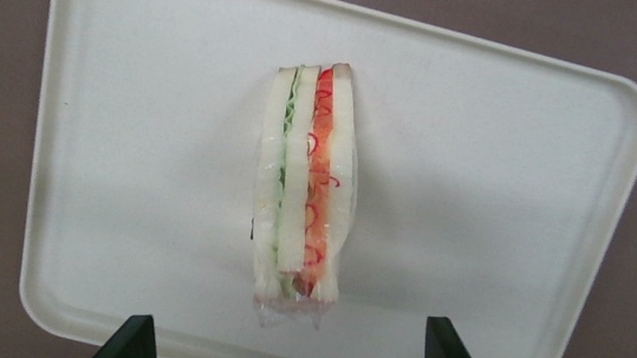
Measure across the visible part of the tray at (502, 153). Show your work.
Actual span ≈ 38.9 cm
Edge pixels: (38, 126), (596, 272)
Apparent span = sqrt((596 - 38)^2 + (272 - 126)^2) = 577 px
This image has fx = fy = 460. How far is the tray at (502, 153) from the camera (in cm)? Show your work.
Distance from the camera = focal length * actual span / apparent span = 460 * 38.9 / 577 = 31.0 cm
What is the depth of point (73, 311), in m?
0.331
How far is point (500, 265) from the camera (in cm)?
31.7
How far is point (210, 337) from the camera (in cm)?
33.3
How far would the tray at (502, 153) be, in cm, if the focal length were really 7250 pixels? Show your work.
Distance from the camera = focal length * actual span / apparent span = 7250 * 38.9 / 577 = 488.8 cm
